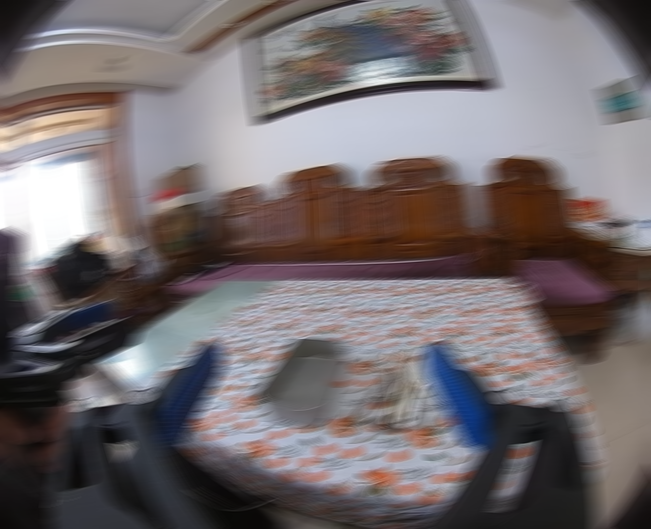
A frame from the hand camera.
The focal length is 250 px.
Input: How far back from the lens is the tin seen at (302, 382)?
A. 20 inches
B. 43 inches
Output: A
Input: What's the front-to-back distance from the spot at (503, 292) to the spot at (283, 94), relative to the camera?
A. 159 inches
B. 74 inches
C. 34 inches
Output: C
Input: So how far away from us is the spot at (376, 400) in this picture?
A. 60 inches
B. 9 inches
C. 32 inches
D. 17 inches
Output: D
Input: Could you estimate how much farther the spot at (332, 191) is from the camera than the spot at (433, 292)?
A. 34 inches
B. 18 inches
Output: A
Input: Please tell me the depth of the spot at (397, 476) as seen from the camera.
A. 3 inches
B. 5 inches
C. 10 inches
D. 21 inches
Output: C
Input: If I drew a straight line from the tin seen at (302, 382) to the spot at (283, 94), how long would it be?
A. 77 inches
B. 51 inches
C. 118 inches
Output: A
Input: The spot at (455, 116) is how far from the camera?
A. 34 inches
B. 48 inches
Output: B
